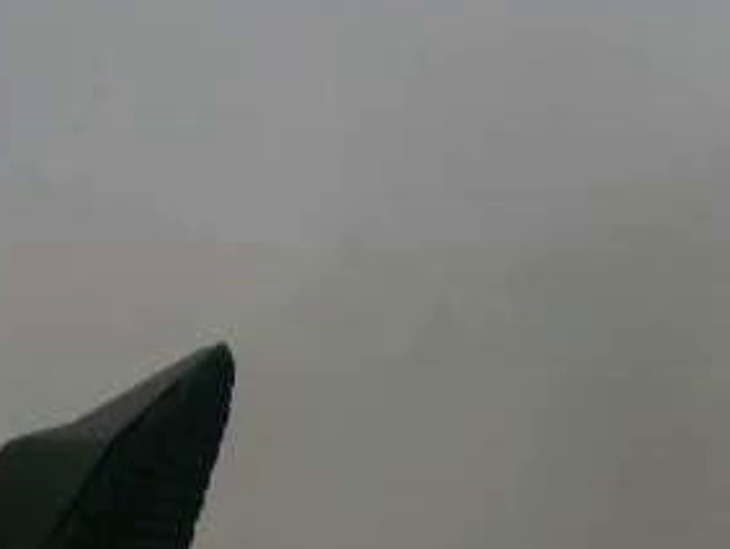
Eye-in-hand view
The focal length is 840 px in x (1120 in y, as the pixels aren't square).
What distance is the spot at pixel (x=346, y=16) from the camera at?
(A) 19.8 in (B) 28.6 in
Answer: A
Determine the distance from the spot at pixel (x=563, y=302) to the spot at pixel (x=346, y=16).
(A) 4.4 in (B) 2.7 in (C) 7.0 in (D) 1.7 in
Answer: C
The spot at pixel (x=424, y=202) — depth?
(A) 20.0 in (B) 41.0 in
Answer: A
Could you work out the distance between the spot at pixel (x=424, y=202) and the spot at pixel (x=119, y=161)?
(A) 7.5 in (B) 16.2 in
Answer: A
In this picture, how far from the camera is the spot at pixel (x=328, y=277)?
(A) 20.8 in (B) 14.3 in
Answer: A
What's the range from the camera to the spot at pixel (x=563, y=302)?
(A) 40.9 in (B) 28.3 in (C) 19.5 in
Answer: C
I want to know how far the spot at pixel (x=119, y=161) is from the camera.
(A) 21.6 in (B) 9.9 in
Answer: A
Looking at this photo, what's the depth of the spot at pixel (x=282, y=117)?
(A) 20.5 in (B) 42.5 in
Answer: A
